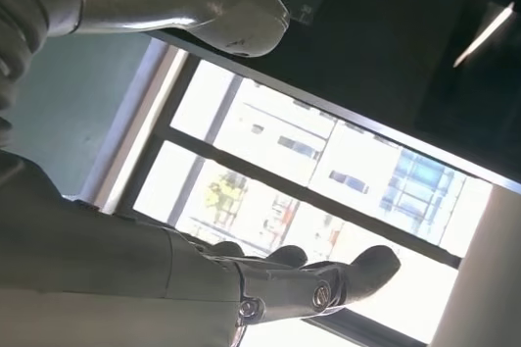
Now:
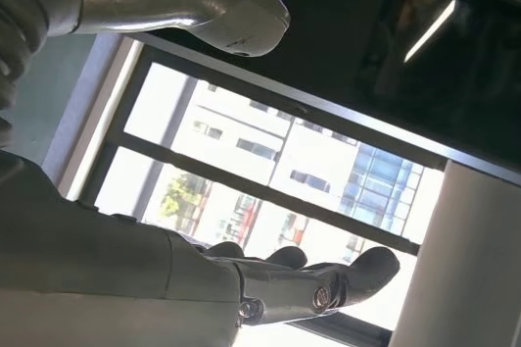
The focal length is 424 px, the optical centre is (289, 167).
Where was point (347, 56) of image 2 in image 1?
[410, 75]
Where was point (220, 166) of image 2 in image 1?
[259, 164]
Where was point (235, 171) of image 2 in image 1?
[273, 169]
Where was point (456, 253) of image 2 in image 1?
[499, 268]
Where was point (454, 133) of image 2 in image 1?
out of view
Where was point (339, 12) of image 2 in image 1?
[405, 28]
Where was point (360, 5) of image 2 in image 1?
[428, 22]
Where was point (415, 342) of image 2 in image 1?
out of view
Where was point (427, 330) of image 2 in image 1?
[463, 346]
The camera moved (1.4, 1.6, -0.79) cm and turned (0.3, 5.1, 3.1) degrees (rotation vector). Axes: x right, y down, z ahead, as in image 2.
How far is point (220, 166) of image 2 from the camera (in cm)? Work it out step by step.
In image 1: (259, 164)
Lens distortion: small
Corrected for the turn = (259, 164) rotated by (-0.3, -5.1, -3.1) degrees = (221, 169)
Shift in y = 169 - 166 = 3 px, too small to triangulate
Depth ≈ 251.1 cm
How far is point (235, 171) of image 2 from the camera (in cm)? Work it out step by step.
In image 1: (273, 169)
Lens distortion: small
Corrected for the turn = (273, 169) rotated by (-0.3, -5.1, -3.1) degrees = (235, 173)
Shift in y = 173 - 171 = 2 px, too small to triangulate
Depth ≈ 250.6 cm
